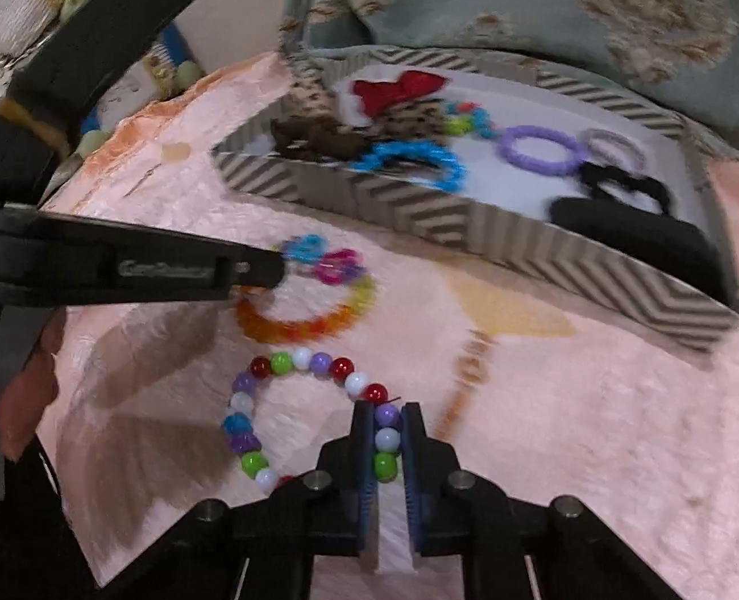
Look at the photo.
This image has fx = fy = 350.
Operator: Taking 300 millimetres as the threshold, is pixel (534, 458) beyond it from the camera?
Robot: Nope
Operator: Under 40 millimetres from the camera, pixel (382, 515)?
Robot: Nope
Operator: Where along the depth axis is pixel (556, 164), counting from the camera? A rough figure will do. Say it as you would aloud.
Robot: One hundred ninety-six millimetres
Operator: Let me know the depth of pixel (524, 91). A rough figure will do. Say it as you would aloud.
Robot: Two hundred fifty-nine millimetres
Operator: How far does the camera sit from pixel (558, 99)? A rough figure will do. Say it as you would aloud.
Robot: Two hundred forty-five millimetres
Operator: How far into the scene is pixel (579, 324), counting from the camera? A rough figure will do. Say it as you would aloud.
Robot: One hundred thirty-six millimetres
